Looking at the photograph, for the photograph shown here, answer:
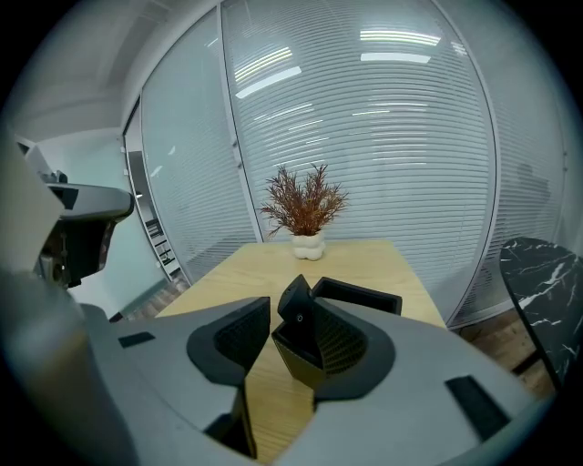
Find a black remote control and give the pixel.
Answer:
(296, 314)

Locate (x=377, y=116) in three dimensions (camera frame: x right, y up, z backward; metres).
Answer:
(0.289, 0.384, -0.336)

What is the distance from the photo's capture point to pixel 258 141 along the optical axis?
1.656 ft

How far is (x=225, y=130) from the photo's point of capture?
52.5cm

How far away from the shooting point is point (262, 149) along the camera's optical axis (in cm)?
51.2

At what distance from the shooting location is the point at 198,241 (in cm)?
89.4

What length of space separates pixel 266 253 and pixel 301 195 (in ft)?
0.927

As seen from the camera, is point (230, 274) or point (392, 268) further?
point (230, 274)

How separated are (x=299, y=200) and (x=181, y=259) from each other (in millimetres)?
1399

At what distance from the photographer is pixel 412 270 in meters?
0.278

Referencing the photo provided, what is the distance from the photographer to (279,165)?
51.7cm

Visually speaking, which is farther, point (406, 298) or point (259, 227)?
point (259, 227)

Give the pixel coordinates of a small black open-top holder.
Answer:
[292,363]

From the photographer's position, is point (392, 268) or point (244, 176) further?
point (244, 176)

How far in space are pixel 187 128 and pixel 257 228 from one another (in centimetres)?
74.2

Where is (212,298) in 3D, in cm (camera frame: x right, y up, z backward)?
(-20.6, -17.8, -31.2)

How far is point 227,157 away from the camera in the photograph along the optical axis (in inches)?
22.58

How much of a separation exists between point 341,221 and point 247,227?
0.450 metres

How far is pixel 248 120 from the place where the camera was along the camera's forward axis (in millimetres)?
480
